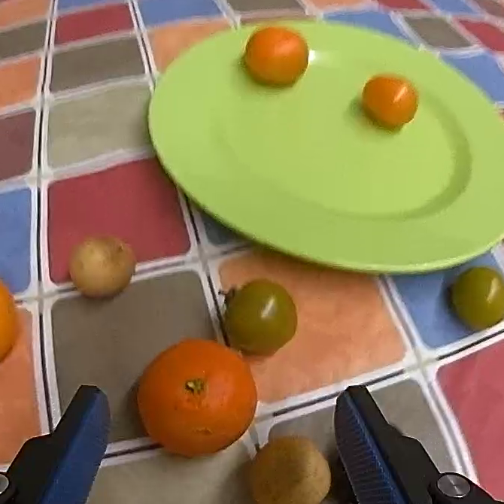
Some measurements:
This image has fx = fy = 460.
Do you think the smooth orange near (x=196, y=396) is narrow enough for the gripper fingers if they open to 9.1 centimeters?
a) No
b) Yes

b) Yes

Could you check if the green plate near (x=292, y=165) is to the left or right of the smooth orange near (x=196, y=396) in this image?
a) right
b) left

a) right

Which is it for the green plate near (x=292, y=165) to reach the smooth orange near (x=196, y=396): farther from the camera, or closer to it?
a) farther
b) closer

b) closer

The smooth orange near (x=196, y=396) remains still. In the picture, must the green plate near (x=292, y=165) travel down or up to get to it?
a) up
b) down

b) down

